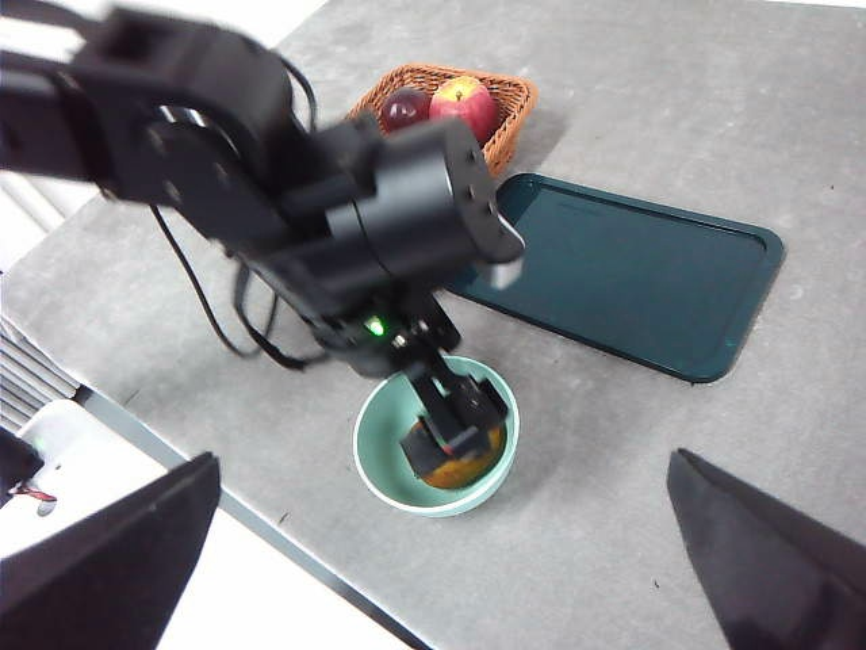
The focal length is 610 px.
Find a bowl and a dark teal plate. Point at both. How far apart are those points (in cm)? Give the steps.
Bowl: pixel (386, 462), depth: about 45.0 cm
Dark teal plate: pixel (623, 271), depth: about 53.5 cm
Difference in the image plane: about 24.9 cm
Depth difference = 53.5 - 45.0 = 8.5 cm
Total distance = sqrt(difference in the image plane^2 + depth difference^2) = sqrt(24.9^2 + 8.5^2) = 26.3 cm
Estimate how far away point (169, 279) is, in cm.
67.7
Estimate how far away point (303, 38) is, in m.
0.939
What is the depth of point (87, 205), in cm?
80.5
